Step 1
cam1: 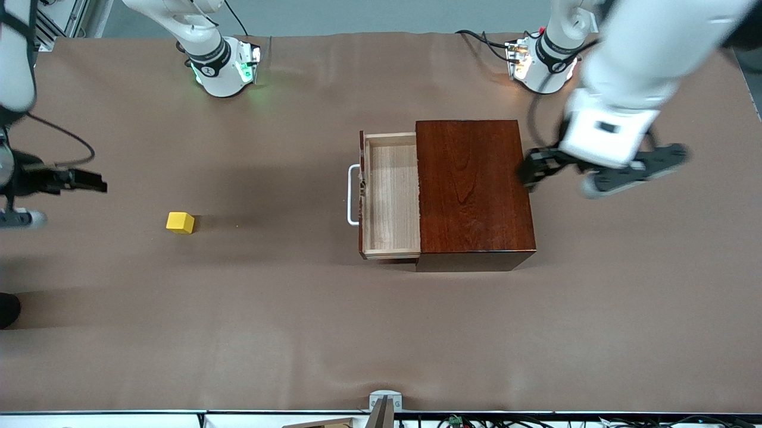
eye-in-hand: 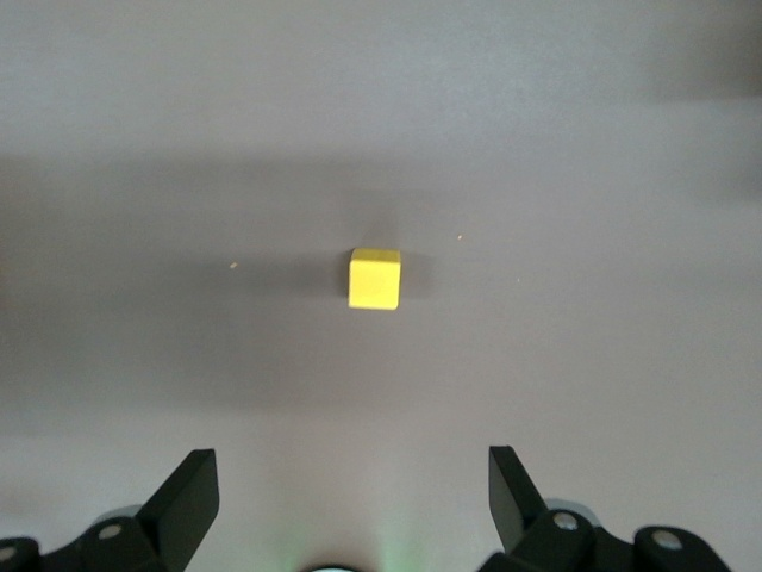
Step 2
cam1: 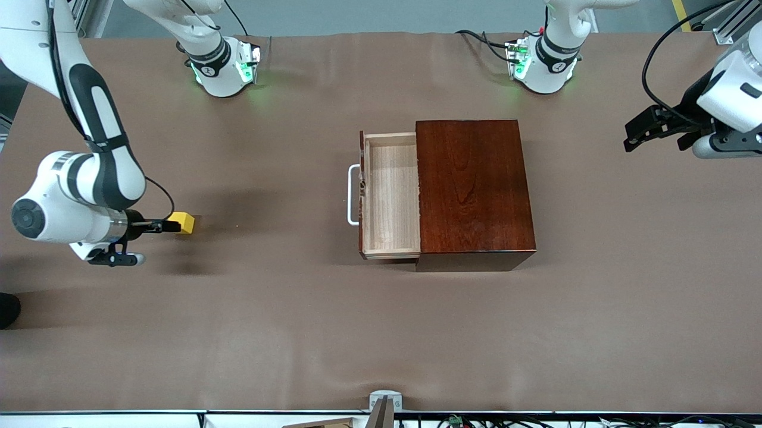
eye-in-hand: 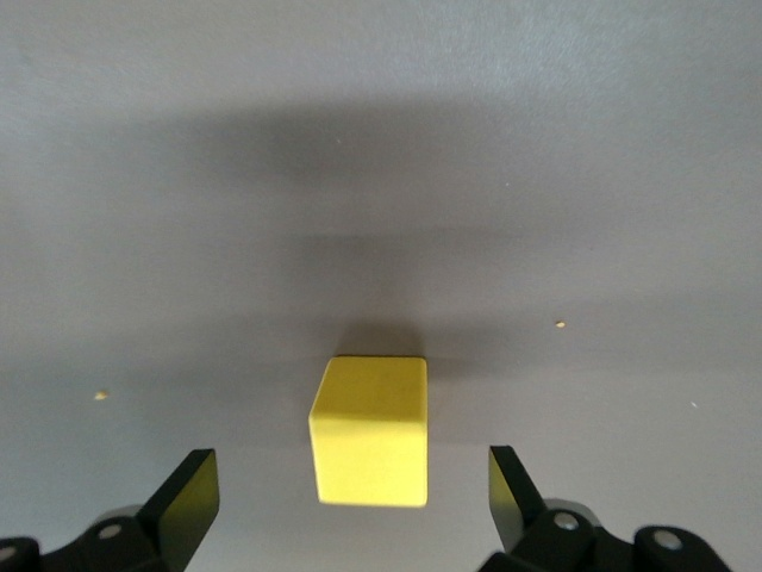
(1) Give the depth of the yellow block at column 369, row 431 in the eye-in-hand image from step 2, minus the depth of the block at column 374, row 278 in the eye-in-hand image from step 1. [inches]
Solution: -10.4
